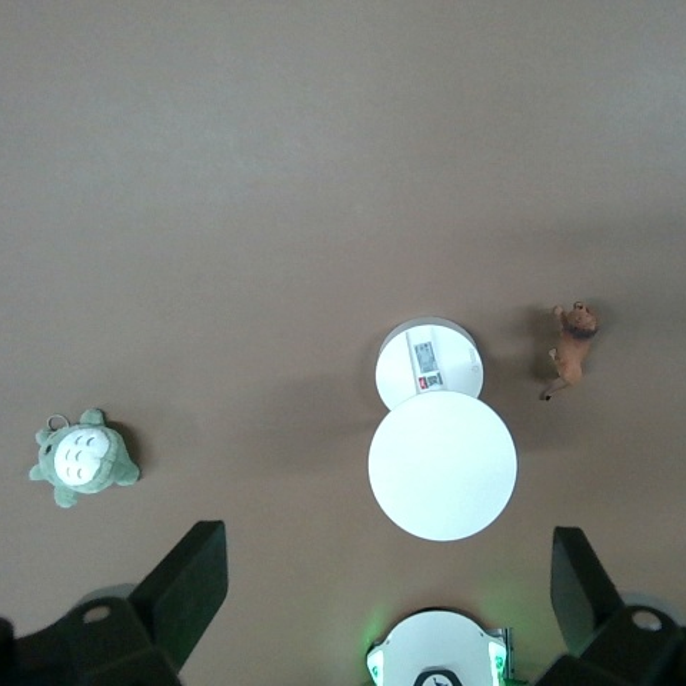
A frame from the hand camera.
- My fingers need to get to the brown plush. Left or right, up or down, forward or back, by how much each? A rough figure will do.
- 6 in right, 2 in up and 16 in forward
